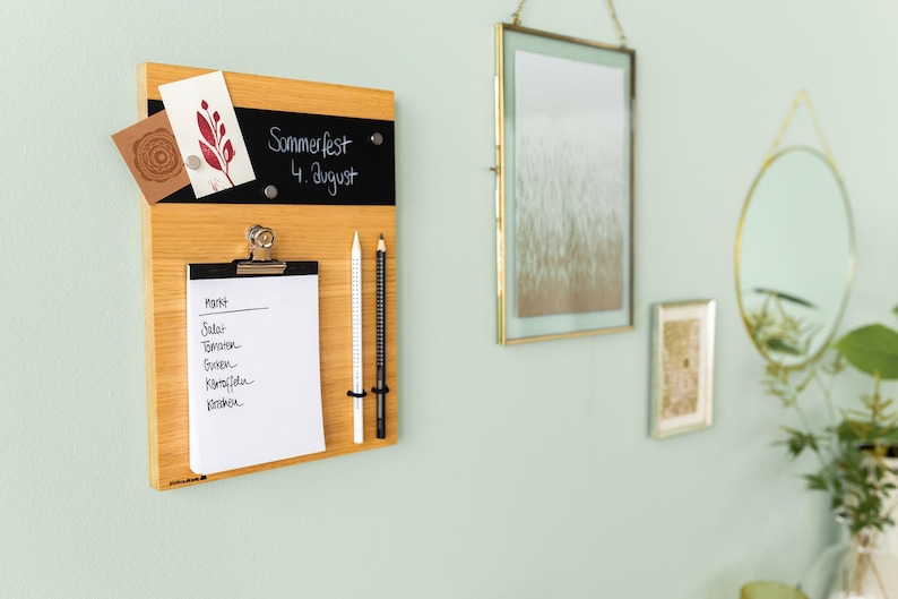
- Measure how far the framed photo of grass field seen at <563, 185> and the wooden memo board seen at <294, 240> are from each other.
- Around 0.32 m
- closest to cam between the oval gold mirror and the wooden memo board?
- The wooden memo board
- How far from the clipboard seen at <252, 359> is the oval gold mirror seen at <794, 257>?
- Around 0.78 m
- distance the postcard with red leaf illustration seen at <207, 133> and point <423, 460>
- Around 0.36 m
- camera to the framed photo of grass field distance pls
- Around 1.22 m
